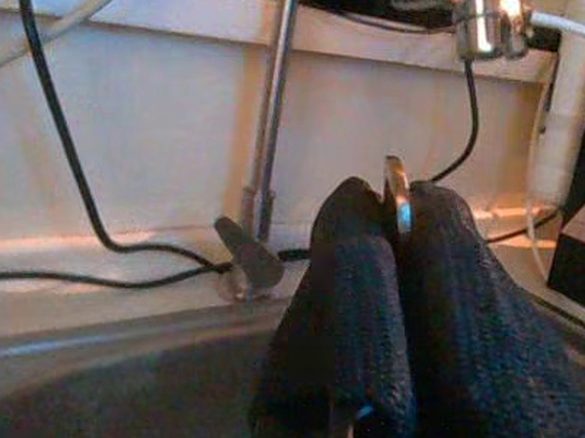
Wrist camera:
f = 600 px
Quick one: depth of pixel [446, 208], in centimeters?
I'd say 8.4 centimeters.

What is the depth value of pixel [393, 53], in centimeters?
Somewhere near 51.5 centimeters.

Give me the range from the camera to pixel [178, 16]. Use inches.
Somewhere near 16.2 inches.

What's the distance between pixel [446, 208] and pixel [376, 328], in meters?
Estimated: 0.027 meters.

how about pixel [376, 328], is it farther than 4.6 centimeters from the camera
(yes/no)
yes

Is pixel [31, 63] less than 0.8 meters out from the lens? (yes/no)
yes

